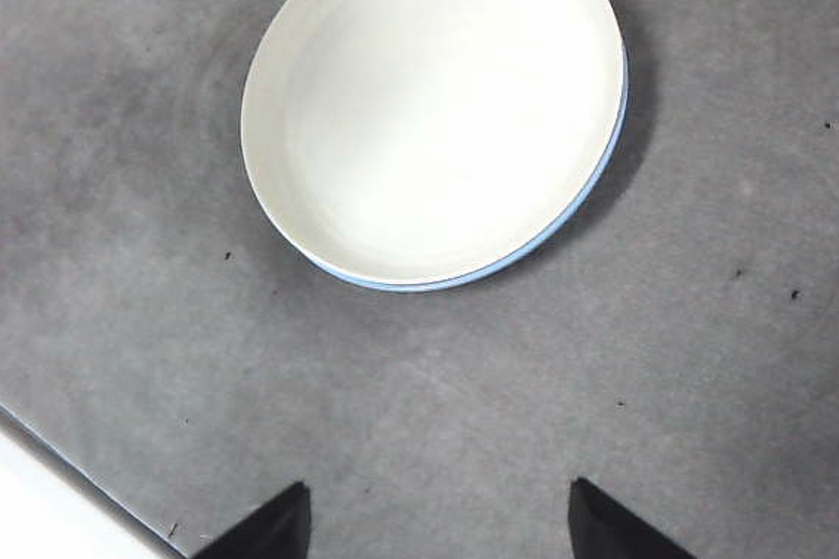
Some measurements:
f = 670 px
To line up on the white plate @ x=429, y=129, the camera view shows the gripper should go up.
Looking down the gripper's axis, the fingertips are behind the white plate by twenty-eight centimetres.
